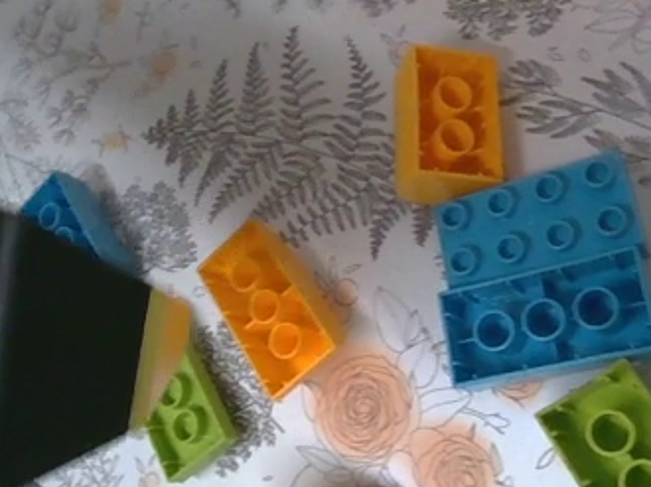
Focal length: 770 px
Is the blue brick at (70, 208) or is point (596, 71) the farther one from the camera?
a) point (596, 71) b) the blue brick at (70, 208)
b
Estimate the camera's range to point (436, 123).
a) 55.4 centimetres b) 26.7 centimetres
b
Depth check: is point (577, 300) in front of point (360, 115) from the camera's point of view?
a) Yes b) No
a
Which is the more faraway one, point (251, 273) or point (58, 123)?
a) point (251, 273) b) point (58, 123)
b
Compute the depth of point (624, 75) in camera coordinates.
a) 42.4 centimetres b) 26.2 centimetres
b
